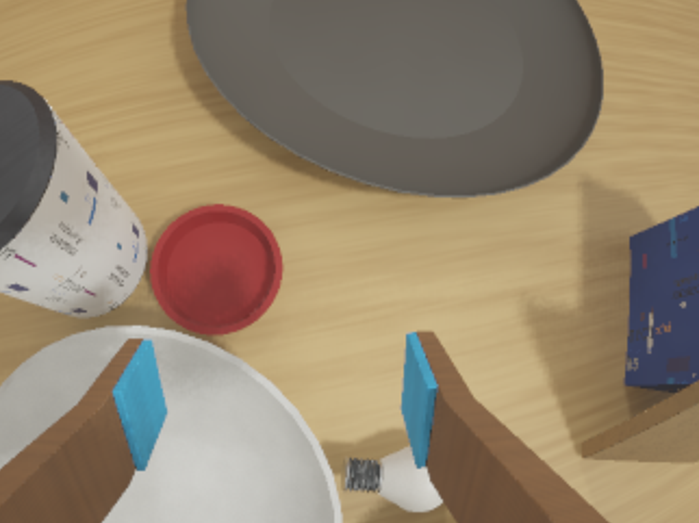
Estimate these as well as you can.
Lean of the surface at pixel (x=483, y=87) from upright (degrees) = 90
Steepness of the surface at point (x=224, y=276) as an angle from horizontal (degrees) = 0
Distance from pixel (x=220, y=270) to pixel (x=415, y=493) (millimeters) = 143
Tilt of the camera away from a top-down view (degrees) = 16
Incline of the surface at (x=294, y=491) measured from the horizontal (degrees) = 44
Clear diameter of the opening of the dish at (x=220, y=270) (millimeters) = 58
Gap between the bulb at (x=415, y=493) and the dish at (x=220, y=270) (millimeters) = 77
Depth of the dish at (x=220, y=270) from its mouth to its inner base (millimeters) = 10
